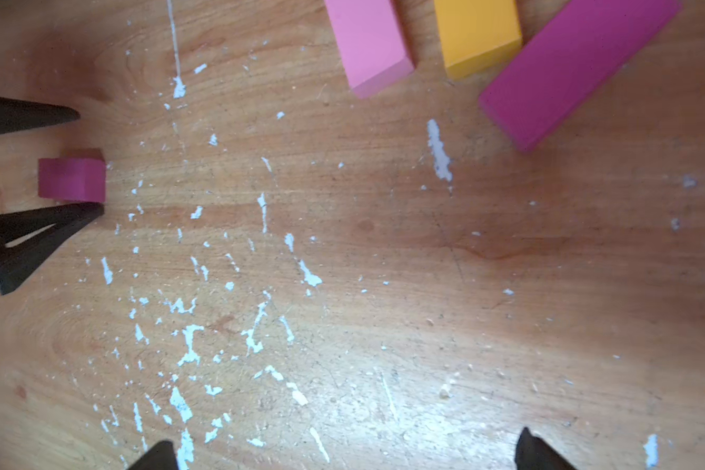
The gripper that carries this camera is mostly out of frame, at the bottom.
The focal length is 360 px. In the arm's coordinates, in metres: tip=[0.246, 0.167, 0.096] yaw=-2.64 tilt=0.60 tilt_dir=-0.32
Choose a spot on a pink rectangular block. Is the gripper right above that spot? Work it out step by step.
Pink rectangular block: pixel (72, 177)
Spot straight below the gripper: (424, 363)
Offset right in the picture ≈ -0.255 m
Offset up in the picture ≈ 0.097 m
Picture right, in the arm's axes = (cos(yaw), sin(yaw)) = (cos(-2.64), sin(-2.64)) = (-0.877, -0.481)
Picture up, in the arm's axes = (-sin(yaw), cos(yaw)) = (0.481, -0.877)
Move = offset right · picture right + offset up · picture up = -0.255 · (-0.877, -0.481) + 0.097 · (0.481, -0.877) = (0.270, 0.038) m
New position = tip + move = (0.246, 0.167) + (0.270, 0.038) = (0.516, 0.205) m
Length of the move = √(0.270² + 0.038²) = 0.273 m
Lined up (within 0.02 m)? 0.273 ≥ 0.02, so no
